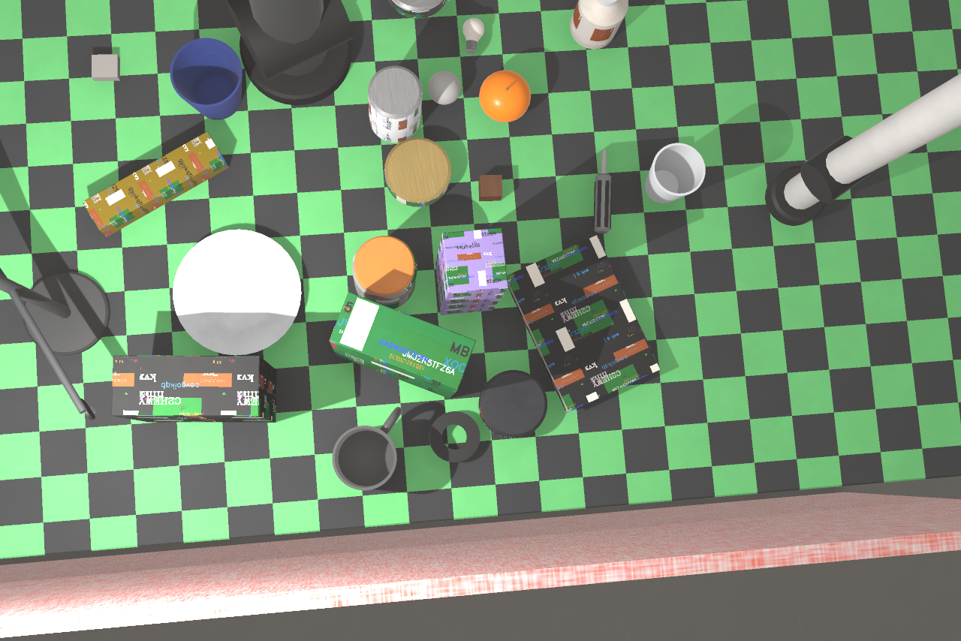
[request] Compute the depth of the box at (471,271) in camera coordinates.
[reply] The box at (471,271) sits about 1.39 m away.
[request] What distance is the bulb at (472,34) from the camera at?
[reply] Around 1.62 m.
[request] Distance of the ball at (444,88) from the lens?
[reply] Close to 1.59 m.
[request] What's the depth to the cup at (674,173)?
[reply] 1.63 m.
